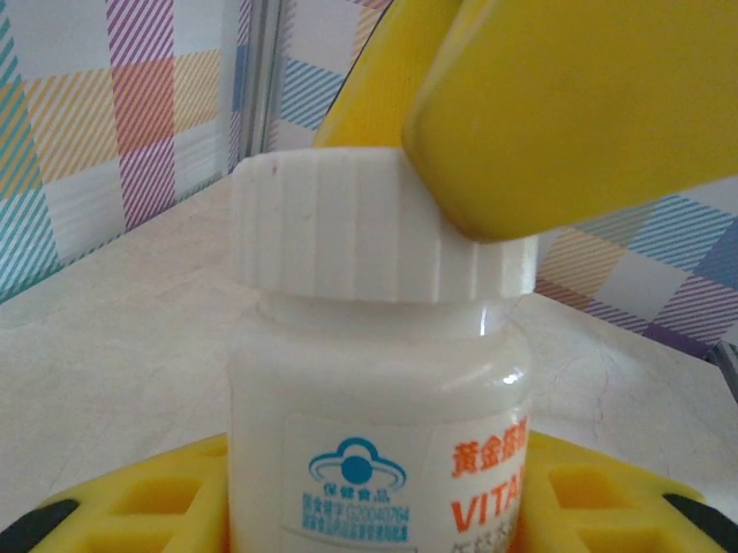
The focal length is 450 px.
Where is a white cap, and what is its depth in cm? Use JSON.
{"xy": [337, 224], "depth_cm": 4.4}
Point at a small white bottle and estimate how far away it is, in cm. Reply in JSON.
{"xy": [381, 362], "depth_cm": 4.7}
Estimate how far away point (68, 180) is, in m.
0.412
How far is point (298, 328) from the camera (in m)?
0.050
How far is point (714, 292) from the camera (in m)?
0.599
